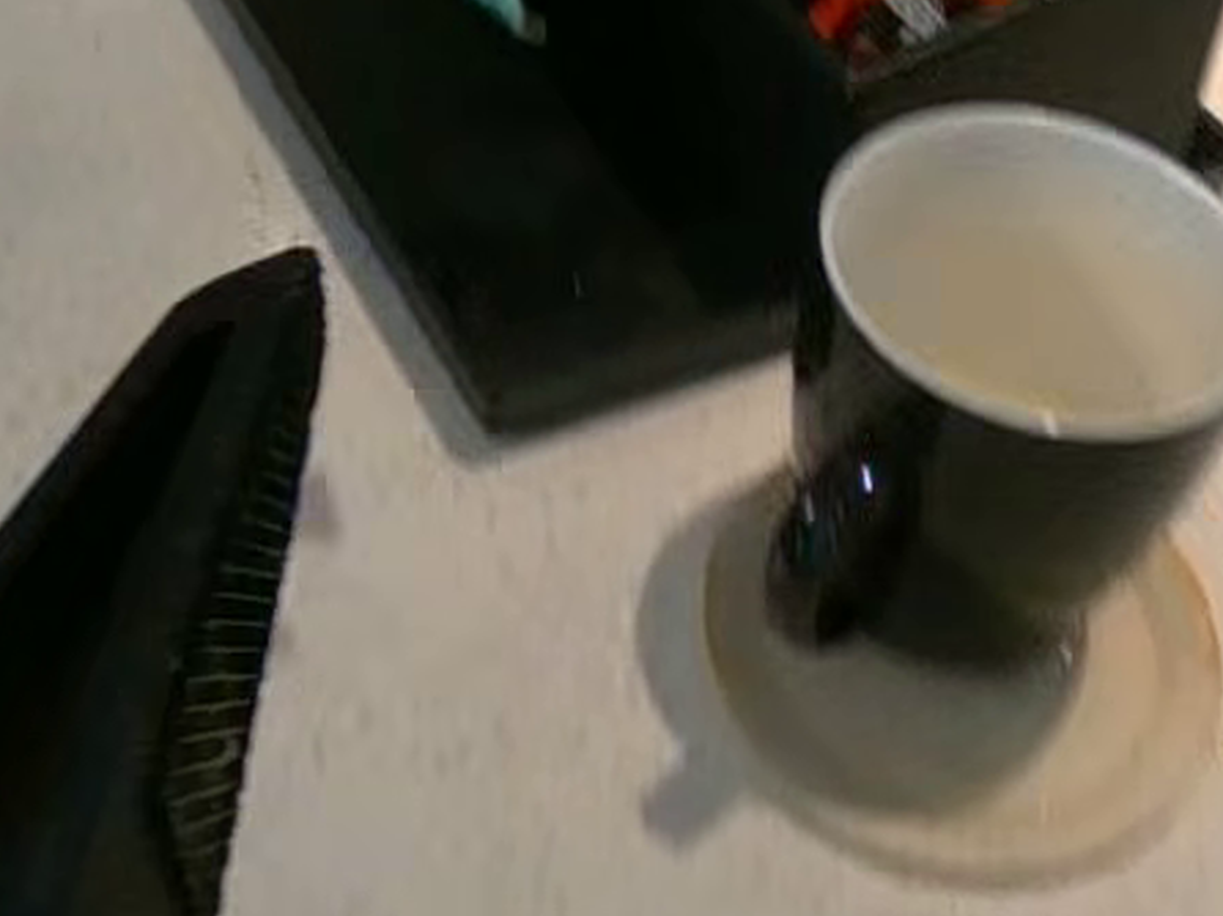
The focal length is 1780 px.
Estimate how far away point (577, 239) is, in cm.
46.5
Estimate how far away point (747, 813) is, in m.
0.357
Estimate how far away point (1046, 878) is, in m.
0.352
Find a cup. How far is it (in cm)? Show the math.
Position in the image: (1037, 303)
Opposite edges: (991, 658), (1061, 114)
Apparent size = √((1061 - 991)² + (658 - 114)²) = 548 px
Physical size ≈ 11.4 cm
Distance from the camera = focal length · physical size / apparent size = 1780 · 11.4 / 548 = 37.0 cm
